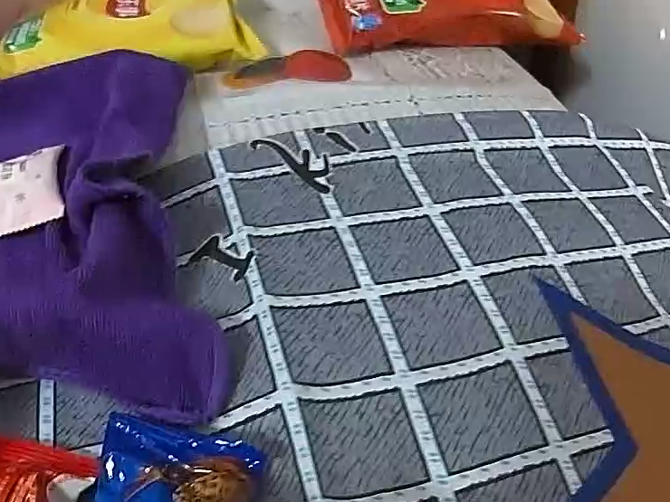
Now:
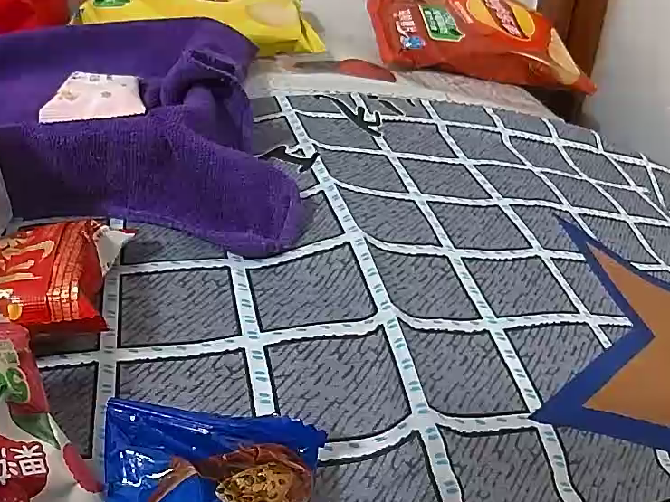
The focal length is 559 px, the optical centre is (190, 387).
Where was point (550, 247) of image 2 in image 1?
[524, 339]
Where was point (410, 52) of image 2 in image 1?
[365, 33]
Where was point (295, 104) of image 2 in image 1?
[229, 162]
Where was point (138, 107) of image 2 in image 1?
[55, 206]
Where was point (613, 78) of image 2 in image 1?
[602, 12]
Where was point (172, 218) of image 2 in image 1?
[99, 381]
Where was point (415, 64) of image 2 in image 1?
[372, 46]
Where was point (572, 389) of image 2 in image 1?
out of view
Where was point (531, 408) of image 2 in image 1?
out of view
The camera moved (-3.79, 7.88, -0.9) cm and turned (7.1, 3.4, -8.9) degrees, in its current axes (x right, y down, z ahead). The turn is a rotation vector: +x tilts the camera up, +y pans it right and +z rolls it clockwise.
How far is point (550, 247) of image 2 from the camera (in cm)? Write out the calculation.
Same point in image 1: (524, 339)
Lens distortion: too large to triangulate
Depth ≈ 18.7 cm
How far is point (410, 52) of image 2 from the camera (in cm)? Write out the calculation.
Same point in image 1: (365, 33)
Lens distortion: too large to triangulate
Depth ≈ 33.8 cm
